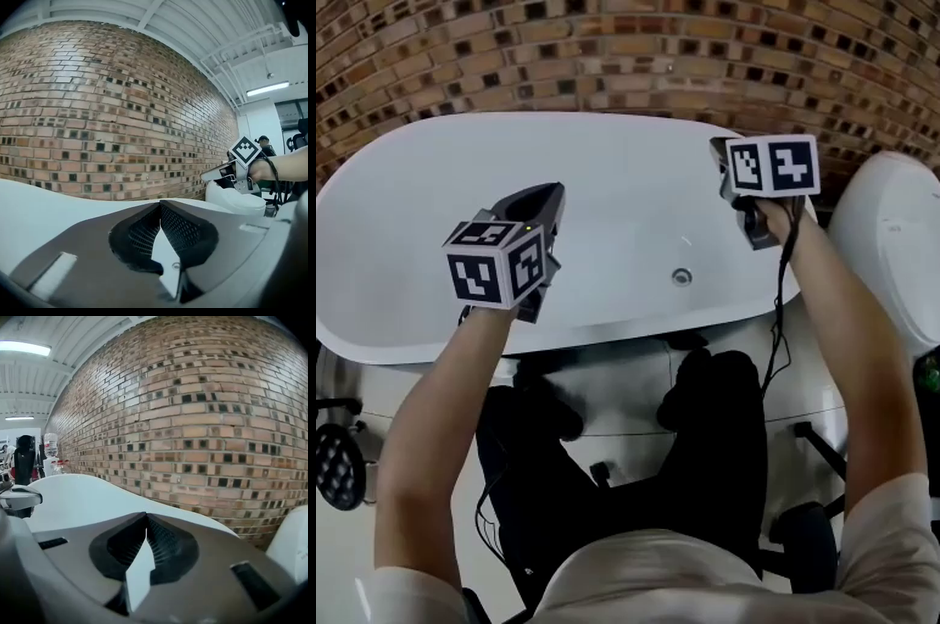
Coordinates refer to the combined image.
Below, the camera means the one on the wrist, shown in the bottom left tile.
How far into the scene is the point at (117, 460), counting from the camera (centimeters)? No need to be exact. 63 cm
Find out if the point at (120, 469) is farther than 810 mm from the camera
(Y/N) N
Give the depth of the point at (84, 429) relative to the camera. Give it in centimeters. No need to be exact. 75 cm
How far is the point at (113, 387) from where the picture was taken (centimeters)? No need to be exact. 52 cm
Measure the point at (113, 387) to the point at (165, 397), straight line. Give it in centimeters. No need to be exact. 47 cm
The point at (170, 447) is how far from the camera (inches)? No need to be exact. 18 in
